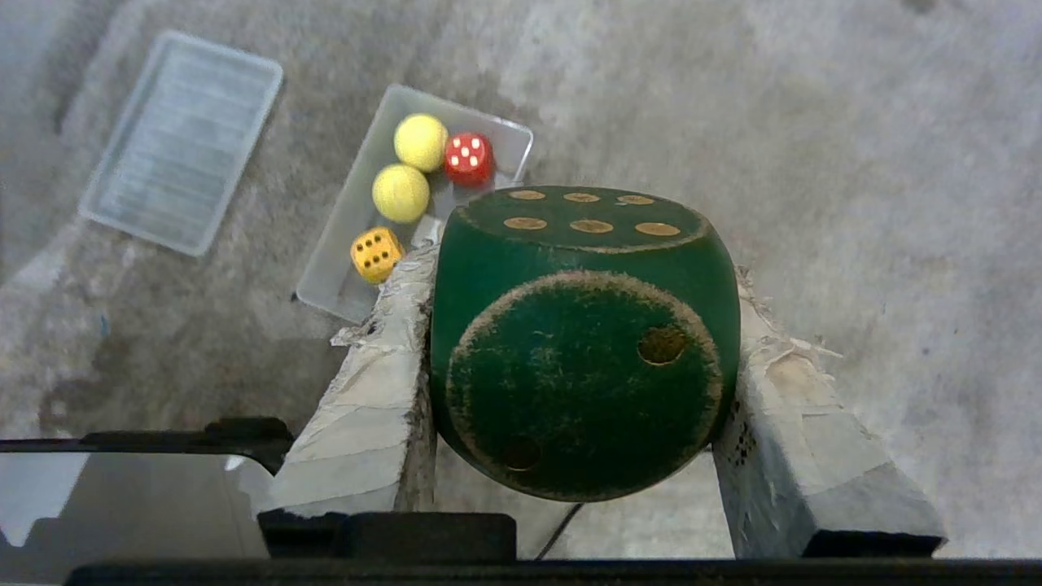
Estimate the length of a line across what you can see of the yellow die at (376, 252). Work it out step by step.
Physical size ≈ 5.7 cm
Edges: (358, 271), (394, 235)
Size in pixels = √((394 − 358)² + (271 − 235)²) = 51 px
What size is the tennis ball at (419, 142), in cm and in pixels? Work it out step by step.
Physical size ≈ 6.1 cm
Edges: (414, 166), (426, 114)
Size in pixels = √((426 − 414)² + (166 − 114)²) = 53 px
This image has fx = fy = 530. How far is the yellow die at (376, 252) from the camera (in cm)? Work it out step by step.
Distance = focal length × physical size / size in pixels = 530 × 5.7 / 51 = 59.2 cm
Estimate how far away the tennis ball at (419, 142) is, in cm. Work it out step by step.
Distance = focal length × physical size / size in pixels = 530 × 6.1 / 53 = 61.0 cm
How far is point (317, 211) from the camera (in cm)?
66.5
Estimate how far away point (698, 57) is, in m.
0.664
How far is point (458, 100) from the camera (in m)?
0.676
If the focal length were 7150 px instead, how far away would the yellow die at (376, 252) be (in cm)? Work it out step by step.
Distance = focal length × physical size / size in pixels = 7150 × 5.7 / 51 = 799.1 cm
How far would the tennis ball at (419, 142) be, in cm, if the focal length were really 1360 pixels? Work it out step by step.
Distance = focal length × physical size / size in pixels = 1360 × 6.1 / 53 = 156.5 cm
